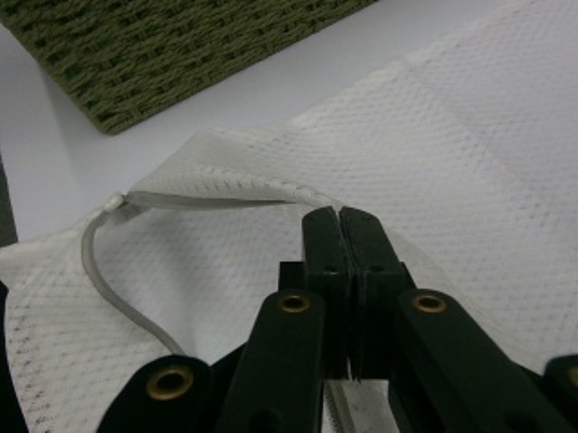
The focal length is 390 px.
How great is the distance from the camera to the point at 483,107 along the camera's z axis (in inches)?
9.90

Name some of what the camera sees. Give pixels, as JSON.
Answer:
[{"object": "white mesh bag", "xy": [537, 152]}]

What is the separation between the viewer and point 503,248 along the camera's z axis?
20.8 cm

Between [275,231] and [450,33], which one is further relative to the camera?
[450,33]

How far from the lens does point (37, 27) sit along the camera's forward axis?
226 millimetres

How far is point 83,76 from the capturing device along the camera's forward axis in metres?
0.258

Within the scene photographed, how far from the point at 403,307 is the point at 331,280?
0.016 metres

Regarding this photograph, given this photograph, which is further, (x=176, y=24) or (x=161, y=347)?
(x=176, y=24)

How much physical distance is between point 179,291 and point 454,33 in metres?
0.265

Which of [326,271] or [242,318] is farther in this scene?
[242,318]

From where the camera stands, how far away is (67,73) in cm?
25.1

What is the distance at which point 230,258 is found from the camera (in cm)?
23.1

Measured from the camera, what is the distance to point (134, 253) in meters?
0.244

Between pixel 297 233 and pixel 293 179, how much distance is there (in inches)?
1.57

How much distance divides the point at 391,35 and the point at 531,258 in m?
0.195

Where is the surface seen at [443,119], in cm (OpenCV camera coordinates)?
(10.1, -6.3, 25.3)

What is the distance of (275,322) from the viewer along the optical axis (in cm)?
6.7

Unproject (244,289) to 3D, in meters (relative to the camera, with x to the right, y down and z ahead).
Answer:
(-0.025, 0.041, 0.221)
